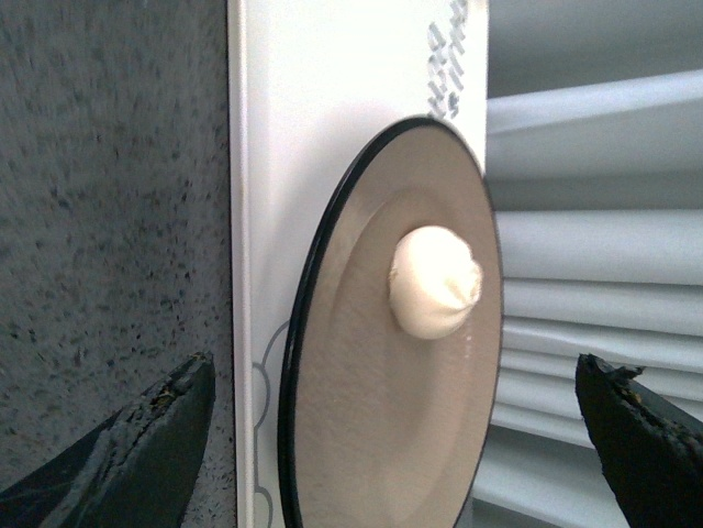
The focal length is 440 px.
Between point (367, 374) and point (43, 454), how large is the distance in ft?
0.441

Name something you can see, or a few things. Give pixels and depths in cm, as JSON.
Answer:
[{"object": "tray", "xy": [319, 132], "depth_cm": 21.4}, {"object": "bun", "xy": [436, 281], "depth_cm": 21.1}]

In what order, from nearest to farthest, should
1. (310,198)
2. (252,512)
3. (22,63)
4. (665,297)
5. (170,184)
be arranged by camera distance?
(22,63), (170,184), (252,512), (310,198), (665,297)

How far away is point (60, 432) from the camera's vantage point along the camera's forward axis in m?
0.125

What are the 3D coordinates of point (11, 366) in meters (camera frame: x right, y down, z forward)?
(-0.090, 0.026, 0.114)

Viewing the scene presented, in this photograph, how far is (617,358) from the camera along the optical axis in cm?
36.2

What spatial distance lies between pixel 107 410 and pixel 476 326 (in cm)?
23.5

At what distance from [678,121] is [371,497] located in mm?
347

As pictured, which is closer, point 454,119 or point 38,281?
point 38,281

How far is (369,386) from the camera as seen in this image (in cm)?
21.8

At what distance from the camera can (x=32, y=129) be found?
0.383 ft

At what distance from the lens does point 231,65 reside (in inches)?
6.47

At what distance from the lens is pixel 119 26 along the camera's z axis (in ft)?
0.444

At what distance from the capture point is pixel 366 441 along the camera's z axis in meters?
0.217

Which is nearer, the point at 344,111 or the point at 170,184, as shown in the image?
the point at 170,184

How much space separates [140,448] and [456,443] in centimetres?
24.1

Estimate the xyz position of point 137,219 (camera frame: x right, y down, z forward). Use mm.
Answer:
(-70, -16, 142)

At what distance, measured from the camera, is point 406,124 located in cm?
18.9
